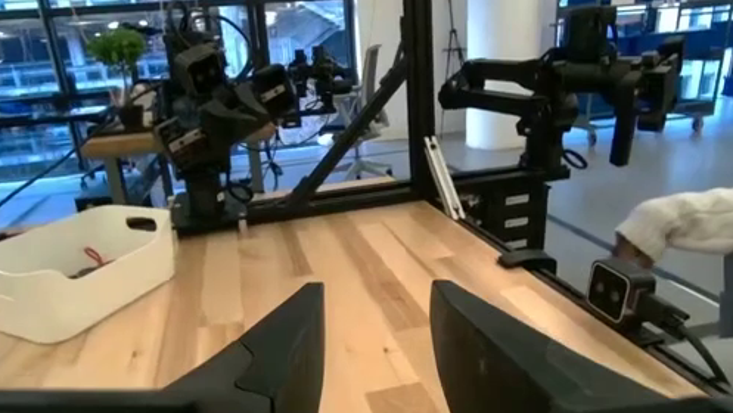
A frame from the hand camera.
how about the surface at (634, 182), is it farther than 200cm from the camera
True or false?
True
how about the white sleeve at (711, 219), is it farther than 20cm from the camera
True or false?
True
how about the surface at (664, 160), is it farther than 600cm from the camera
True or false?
False
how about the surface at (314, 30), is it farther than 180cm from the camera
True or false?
True
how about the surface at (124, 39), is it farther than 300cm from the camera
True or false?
False
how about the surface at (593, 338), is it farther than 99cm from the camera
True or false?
False
